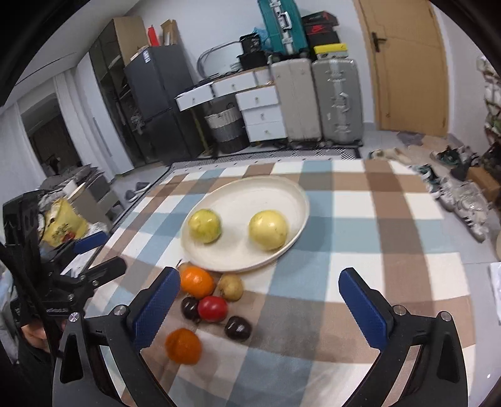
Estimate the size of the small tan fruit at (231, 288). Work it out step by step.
True size ≈ 3.1 cm
Edge pixels: (225, 274), (237, 300)
Apparent size = √((237 - 225)² + (300 - 274)²) = 29 px
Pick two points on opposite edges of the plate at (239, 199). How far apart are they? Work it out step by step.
True size ≈ 19.1 cm
Edge pixels: (185, 253), (306, 195)
Apparent size = √((306 - 185)² + (253 - 195)²) = 134 px
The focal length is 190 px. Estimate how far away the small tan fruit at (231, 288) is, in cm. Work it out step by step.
Depth = focal length × true size / apparent size = 190 × 3.1 / 29 = 20.3 cm
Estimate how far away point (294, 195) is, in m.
0.296
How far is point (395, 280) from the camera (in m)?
0.167
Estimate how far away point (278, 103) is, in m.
1.339
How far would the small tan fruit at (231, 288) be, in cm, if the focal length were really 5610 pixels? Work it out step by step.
Depth = focal length × true size / apparent size = 5610 × 3.1 / 29 = 599.7 cm
